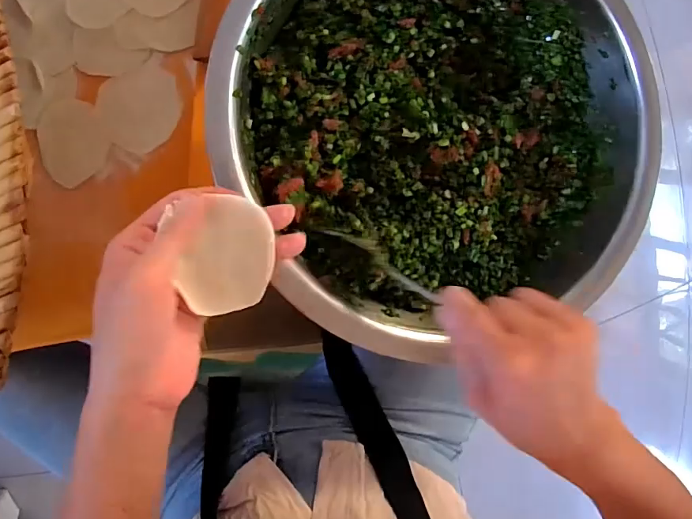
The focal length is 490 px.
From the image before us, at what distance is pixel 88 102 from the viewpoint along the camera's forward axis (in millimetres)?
354

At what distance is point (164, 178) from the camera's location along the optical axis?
37.4 centimetres

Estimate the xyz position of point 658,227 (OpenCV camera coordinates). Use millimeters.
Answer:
(3994, -379, 5245)

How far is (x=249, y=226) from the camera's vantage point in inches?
9.48

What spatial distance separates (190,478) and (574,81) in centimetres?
49.6

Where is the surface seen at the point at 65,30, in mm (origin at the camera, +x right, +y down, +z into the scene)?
(-244, -200, 336)

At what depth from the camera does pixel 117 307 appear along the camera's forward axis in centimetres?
20.6

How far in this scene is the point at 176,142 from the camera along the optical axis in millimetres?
375

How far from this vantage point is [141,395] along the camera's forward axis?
0.214m

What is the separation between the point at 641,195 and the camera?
33.1 cm

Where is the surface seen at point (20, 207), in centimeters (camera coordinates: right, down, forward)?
(-19.9, -3.1, 24.8)

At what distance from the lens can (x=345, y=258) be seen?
336 millimetres

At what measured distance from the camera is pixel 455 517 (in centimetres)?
37.3

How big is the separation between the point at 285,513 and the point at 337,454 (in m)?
0.070
